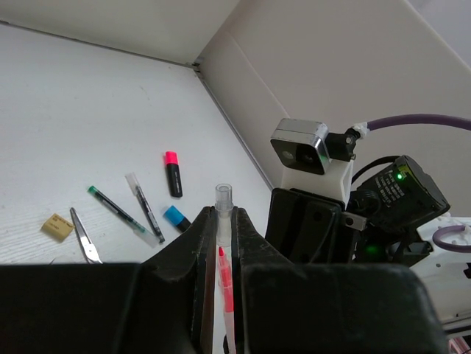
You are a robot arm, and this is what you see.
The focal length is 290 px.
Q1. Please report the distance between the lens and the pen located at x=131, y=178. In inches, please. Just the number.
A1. 21

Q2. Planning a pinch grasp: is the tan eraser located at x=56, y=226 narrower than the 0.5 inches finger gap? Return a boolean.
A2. False

